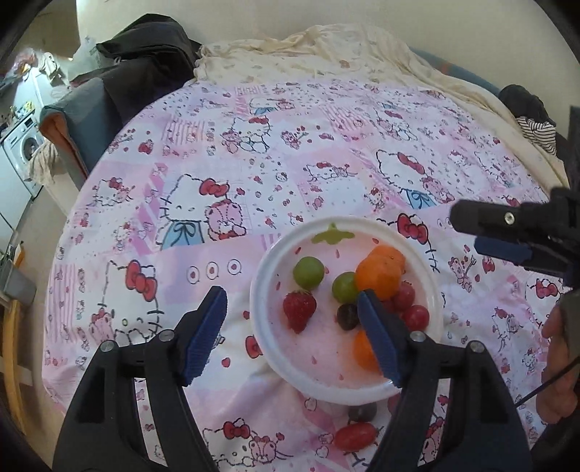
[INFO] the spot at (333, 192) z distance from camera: 28.8 centimetres
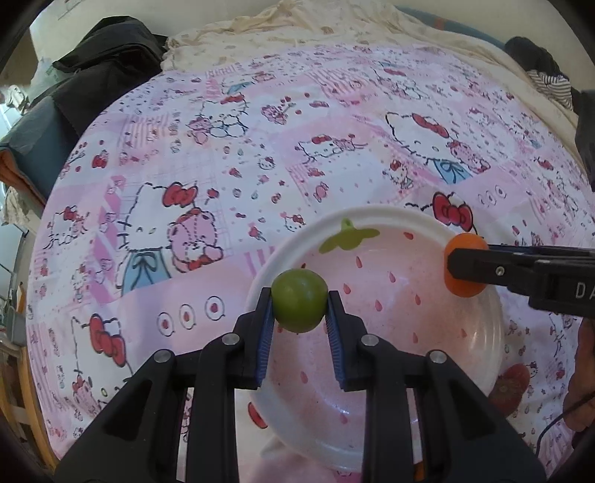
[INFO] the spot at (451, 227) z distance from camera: 17.5 centimetres
